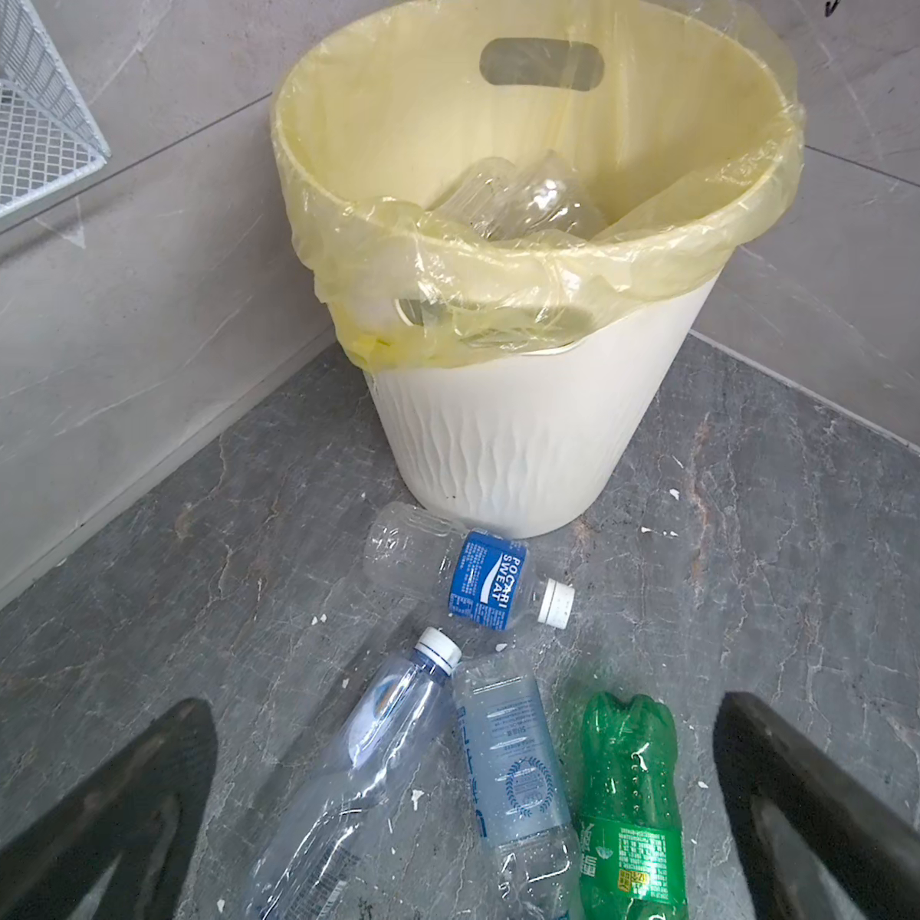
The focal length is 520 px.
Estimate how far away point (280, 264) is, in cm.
52.3
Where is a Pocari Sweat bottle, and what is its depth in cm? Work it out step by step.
Pixel: (479, 577)
Endpoints: (367, 539), (571, 607)
Span in the image = sqrt((571 - 367)^2 + (607 - 539)^2) = 215 px
Real span: about 16.0 cm
Depth = focal length * real span / span in the image = 520 * 16.0 / 215 = 38.7 cm
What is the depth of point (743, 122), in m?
0.283
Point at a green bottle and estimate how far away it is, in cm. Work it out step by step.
Pixel: (626, 788)
Endpoints: (577, 810), (677, 803)
Span in the image = sqrt((677 - 577)^2 + (810 - 803)^2) = 100 px
Real span: about 6.0 cm
Depth = focal length * real span / span in the image = 520 * 6.0 / 100 = 31.2 cm
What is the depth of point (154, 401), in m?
0.485
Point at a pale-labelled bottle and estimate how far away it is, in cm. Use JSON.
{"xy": [515, 765], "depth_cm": 31.7}
